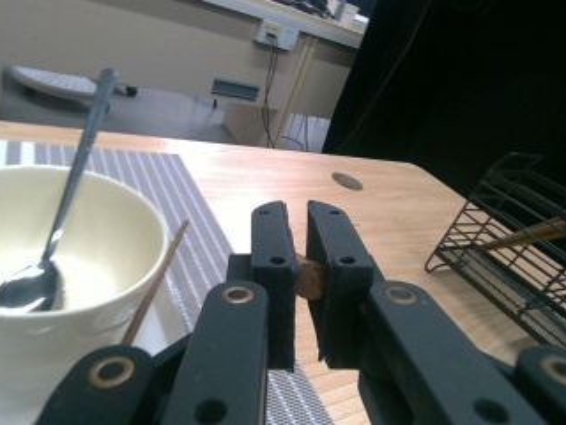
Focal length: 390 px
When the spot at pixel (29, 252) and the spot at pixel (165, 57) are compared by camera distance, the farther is the spot at pixel (165, 57).
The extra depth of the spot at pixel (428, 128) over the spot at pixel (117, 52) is 0.3 meters.
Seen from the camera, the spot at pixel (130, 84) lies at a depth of 1.4 meters.
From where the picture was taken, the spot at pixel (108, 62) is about 1.3 meters away.
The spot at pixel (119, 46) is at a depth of 1.3 meters.
